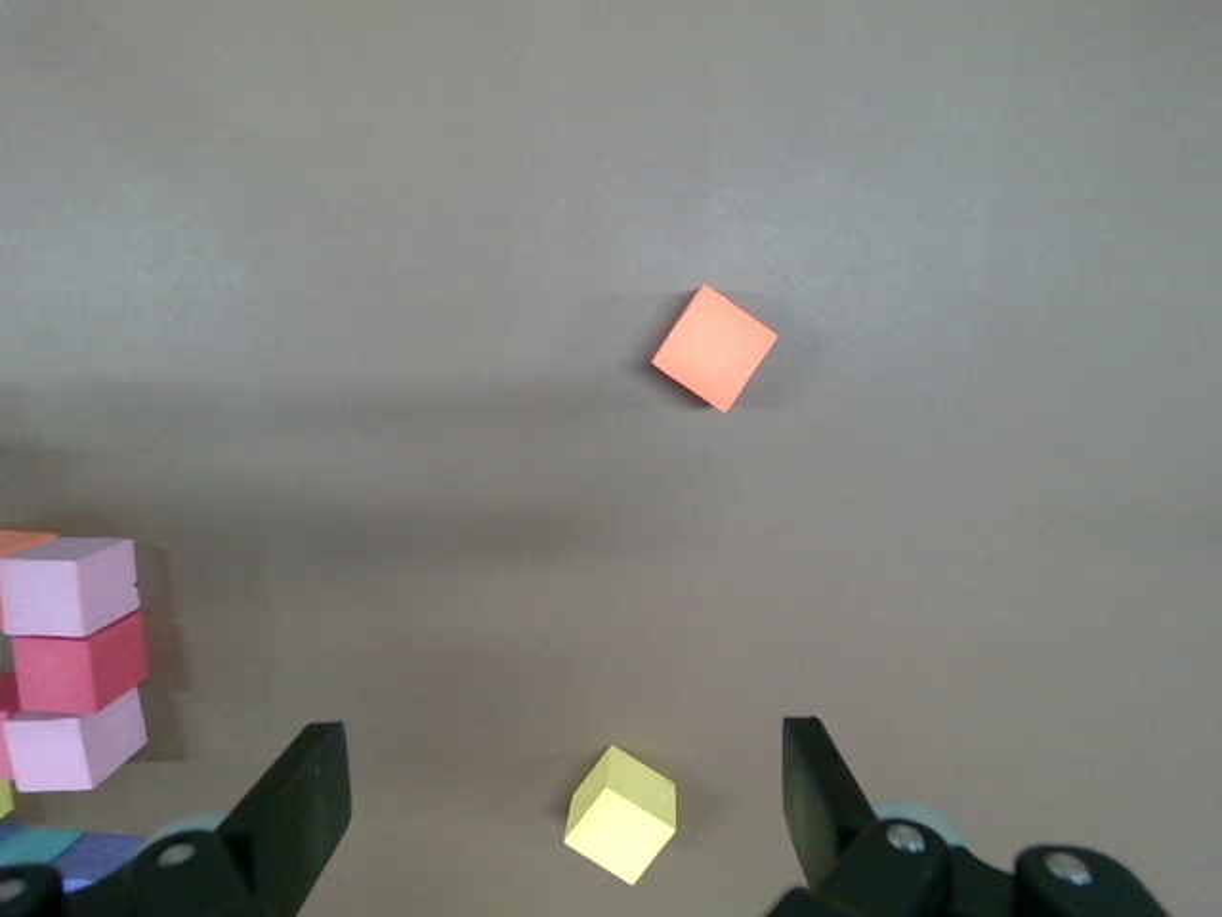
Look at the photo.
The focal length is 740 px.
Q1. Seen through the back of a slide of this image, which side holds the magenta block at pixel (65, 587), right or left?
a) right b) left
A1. a

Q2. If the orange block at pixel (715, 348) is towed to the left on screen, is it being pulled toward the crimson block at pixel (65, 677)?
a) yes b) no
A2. a

